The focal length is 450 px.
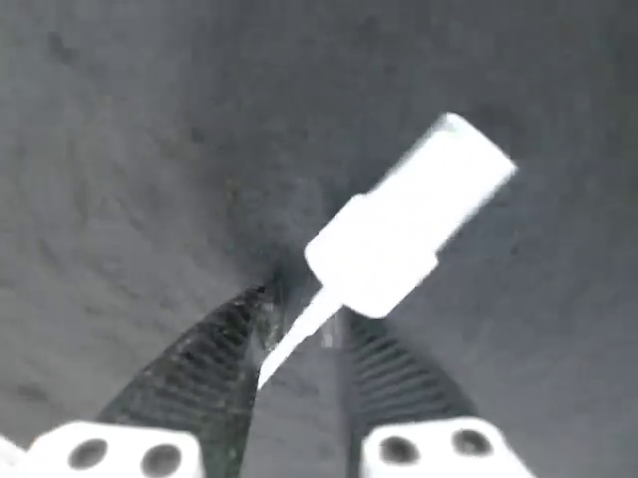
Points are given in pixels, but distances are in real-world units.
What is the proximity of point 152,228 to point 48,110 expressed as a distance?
3.1cm

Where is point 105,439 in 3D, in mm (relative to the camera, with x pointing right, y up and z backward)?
(-34, -34, -74)

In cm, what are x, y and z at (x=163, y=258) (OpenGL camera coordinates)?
(-3.6, -0.6, -10.9)

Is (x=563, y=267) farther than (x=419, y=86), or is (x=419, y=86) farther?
(x=563, y=267)

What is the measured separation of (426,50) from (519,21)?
17 millimetres

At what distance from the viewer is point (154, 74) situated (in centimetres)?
8.5

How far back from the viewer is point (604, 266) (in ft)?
0.373

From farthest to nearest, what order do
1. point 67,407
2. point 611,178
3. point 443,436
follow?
point 67,407 > point 611,178 > point 443,436

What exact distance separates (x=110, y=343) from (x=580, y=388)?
5.60 inches

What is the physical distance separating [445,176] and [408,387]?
0.043 metres

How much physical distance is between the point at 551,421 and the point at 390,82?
0.427 ft

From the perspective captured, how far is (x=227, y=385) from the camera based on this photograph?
0.293ft

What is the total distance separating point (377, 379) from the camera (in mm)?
93

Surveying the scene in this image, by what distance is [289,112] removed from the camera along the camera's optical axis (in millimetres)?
90

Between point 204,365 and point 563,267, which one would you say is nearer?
point 204,365

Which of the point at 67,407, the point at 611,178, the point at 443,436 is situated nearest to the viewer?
the point at 443,436

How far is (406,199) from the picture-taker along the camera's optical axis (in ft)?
0.309

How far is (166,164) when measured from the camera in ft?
0.313

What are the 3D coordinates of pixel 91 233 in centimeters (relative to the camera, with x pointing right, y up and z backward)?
(-5.1, 0.0, -10.5)

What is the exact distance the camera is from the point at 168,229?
10.5 centimetres

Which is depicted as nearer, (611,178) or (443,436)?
(443,436)

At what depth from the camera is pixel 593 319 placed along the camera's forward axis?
4.90 inches

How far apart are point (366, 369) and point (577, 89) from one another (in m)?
0.070
